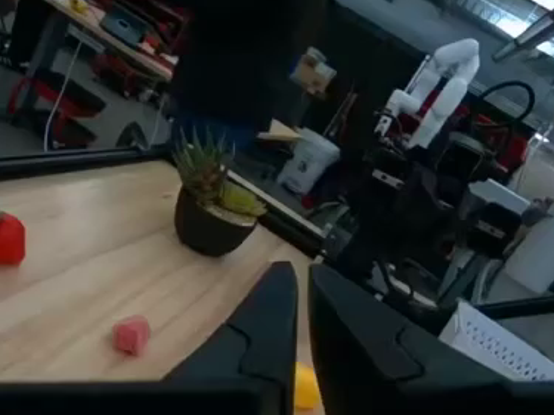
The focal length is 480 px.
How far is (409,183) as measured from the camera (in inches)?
23.26

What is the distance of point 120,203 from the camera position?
1.864ft

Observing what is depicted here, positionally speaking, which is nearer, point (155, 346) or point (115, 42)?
point (155, 346)

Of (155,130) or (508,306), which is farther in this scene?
(155,130)

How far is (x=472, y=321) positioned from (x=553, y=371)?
0.357 ft

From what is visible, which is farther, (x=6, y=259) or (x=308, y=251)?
(x=308, y=251)

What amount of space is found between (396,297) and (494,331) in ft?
0.510

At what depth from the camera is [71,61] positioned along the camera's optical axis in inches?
133.78

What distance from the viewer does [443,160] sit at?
61.7 cm

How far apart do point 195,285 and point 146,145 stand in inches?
12.56

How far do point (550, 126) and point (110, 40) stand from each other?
13.132 feet

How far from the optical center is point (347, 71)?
184.25 inches

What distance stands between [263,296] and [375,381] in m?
0.028

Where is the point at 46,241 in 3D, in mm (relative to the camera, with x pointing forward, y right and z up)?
(420, -207, -31)

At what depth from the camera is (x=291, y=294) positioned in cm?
8.7

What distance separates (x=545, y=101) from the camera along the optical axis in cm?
446.3

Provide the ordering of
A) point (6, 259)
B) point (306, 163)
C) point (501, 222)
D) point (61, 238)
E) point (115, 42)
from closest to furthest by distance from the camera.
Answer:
point (6, 259)
point (61, 238)
point (501, 222)
point (115, 42)
point (306, 163)

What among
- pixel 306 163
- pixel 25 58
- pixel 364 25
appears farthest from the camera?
pixel 306 163

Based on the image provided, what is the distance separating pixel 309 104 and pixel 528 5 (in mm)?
2027

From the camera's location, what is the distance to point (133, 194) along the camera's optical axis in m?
0.608

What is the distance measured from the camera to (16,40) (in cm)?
296.5

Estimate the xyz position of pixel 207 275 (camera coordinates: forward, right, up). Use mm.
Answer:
(527, -77, -75)

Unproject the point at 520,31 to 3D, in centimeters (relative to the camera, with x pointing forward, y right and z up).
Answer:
(435.3, 218.5, 157.8)
